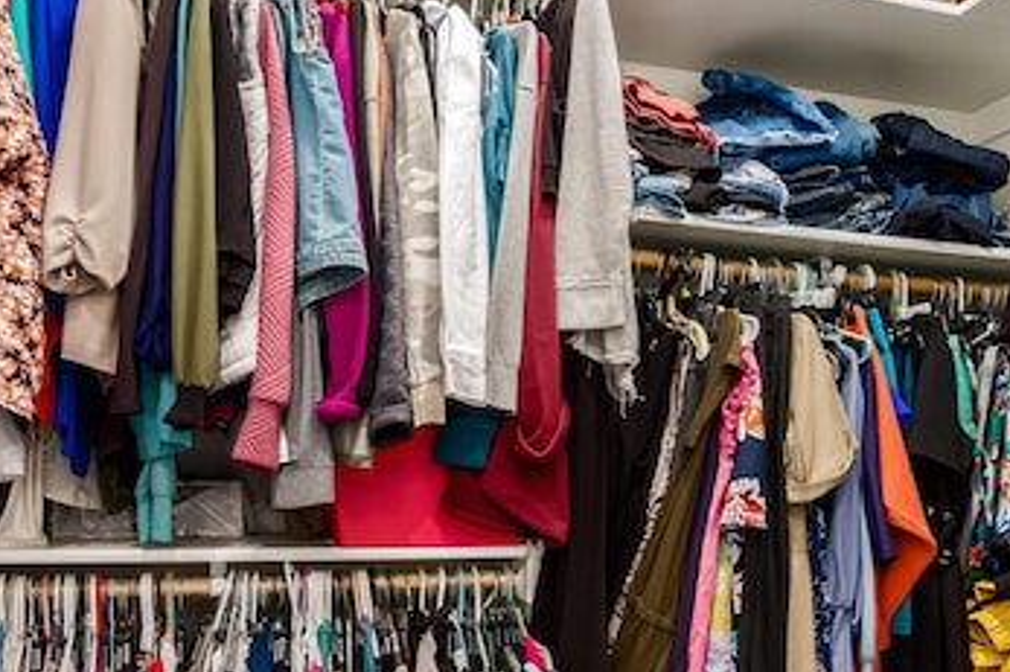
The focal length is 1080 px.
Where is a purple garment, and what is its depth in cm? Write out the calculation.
Position in the image: (356, 295)
Edges: (342, 13), (347, 420)
Apparent span = √((347 − 342)² + (420 − 13)²) = 407 px
Actual span ≈ 61.8 cm
Depth = focal length × actual span ÷ apparent span = 1080 × 61.8 ÷ 407 = 164.0 cm
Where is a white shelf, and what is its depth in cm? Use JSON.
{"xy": [234, 554], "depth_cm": 179.0}
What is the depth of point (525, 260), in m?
1.703
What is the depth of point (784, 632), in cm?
188.3
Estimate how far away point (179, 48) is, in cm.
159.5
